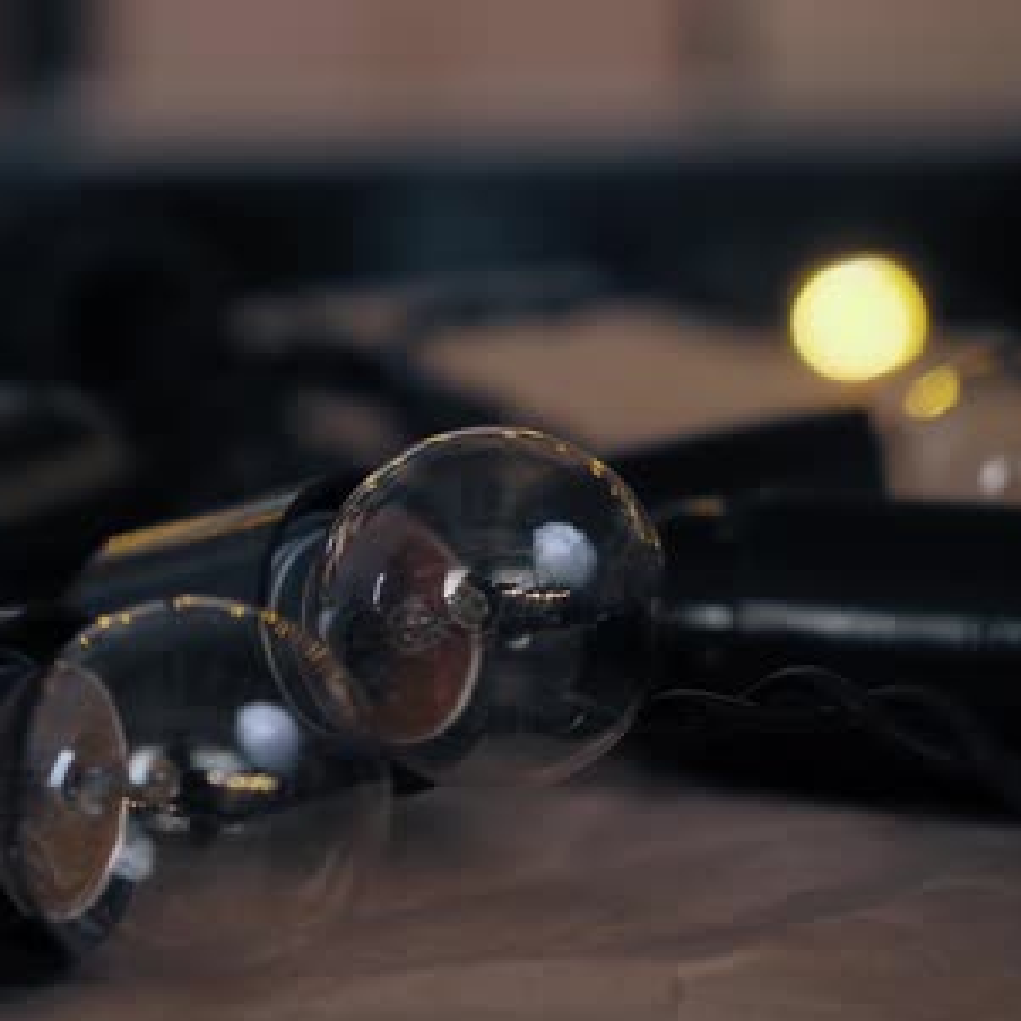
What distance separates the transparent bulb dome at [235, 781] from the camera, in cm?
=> 36 centimetres
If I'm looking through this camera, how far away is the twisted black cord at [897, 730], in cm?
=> 36 centimetres
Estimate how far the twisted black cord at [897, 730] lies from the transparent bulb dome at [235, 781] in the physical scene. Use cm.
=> 7 centimetres
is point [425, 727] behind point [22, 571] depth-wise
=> no
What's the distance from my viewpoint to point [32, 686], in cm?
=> 36 centimetres
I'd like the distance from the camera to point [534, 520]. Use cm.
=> 39 centimetres
